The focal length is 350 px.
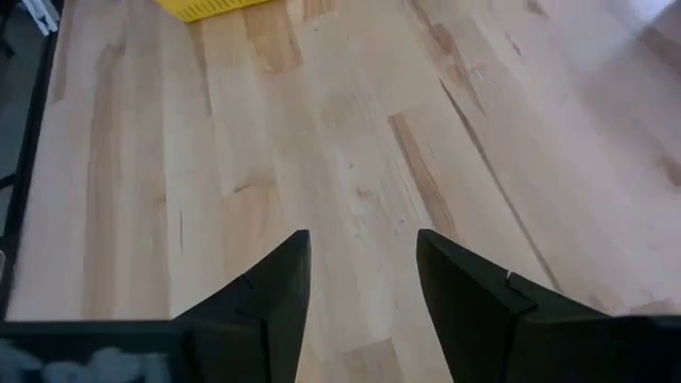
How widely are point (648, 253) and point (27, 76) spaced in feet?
1.888

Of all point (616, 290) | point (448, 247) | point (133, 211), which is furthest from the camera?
point (133, 211)

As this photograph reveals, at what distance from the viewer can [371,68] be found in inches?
10.41

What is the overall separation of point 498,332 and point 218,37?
347mm

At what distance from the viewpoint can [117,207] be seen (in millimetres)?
275

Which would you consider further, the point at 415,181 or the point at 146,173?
the point at 146,173

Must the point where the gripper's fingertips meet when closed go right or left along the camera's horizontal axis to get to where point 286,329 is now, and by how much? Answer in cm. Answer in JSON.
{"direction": "left", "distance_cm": 2.1}

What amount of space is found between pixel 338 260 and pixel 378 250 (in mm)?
25

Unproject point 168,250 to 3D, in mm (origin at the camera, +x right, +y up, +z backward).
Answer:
(-121, -43, -246)

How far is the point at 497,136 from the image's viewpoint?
21.5 centimetres

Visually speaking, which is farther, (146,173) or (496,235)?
(146,173)

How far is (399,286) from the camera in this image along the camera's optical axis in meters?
0.195

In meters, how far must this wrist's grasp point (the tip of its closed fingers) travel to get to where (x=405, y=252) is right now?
0.098

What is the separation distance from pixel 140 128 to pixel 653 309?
1.219 ft

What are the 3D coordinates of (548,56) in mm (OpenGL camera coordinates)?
(140, 89, -228)

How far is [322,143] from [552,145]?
0.145 metres

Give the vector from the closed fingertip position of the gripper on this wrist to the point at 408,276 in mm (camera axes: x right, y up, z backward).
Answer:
(29, -30, -87)

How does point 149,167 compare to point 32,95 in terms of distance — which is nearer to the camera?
point 149,167

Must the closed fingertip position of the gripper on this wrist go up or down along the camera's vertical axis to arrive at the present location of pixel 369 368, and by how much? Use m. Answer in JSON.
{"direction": "down", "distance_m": 0.075}

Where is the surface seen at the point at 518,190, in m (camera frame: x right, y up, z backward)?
(0.104, 0.000, -0.199)

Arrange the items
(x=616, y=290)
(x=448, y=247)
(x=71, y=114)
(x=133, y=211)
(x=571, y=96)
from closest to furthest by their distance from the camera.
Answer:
(x=448, y=247), (x=616, y=290), (x=571, y=96), (x=133, y=211), (x=71, y=114)

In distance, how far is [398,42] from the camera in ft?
0.879

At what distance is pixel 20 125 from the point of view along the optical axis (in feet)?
1.155

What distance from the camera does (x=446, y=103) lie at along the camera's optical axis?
0.235m

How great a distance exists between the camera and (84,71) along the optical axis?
1.205 feet

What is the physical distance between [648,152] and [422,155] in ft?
0.398

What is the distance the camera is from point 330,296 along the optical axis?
7.99 inches
